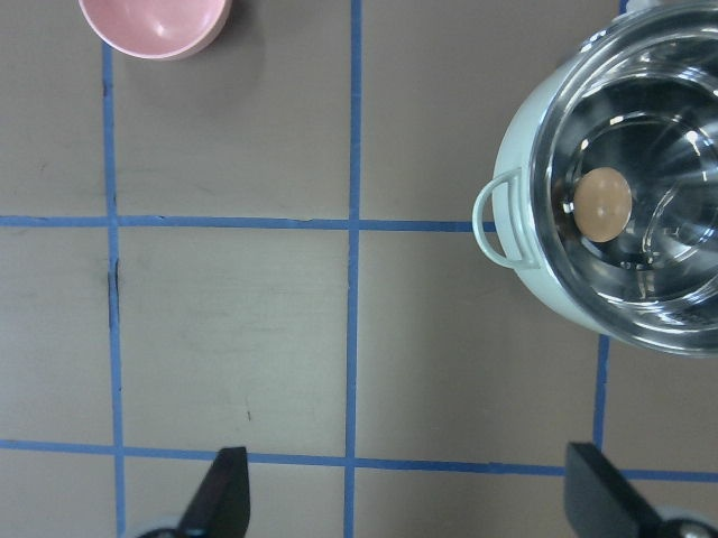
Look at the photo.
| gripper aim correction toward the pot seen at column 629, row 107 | 208 millimeters to the right, 163 millimeters up |
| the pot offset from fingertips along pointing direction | 283 millimeters |
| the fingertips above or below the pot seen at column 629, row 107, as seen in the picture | below |
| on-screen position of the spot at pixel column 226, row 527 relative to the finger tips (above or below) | below |
